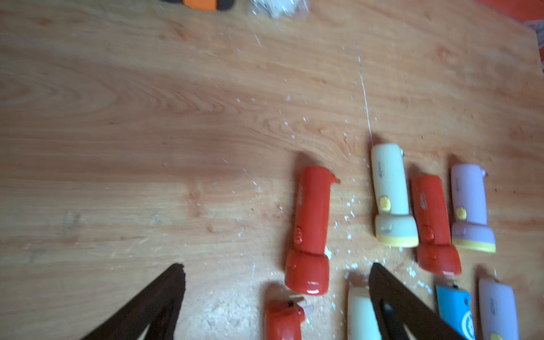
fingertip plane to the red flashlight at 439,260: 10.8cm
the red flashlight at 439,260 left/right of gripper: right
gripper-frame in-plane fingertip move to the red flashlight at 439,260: right: 21.6cm, down: 13.1cm
